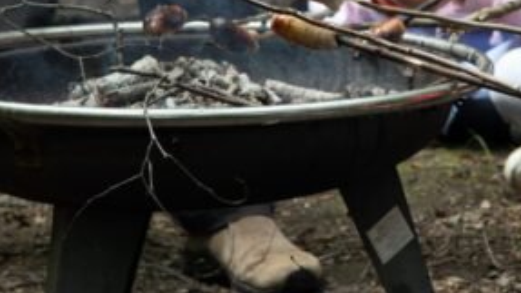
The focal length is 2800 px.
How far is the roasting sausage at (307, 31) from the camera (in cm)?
410.2
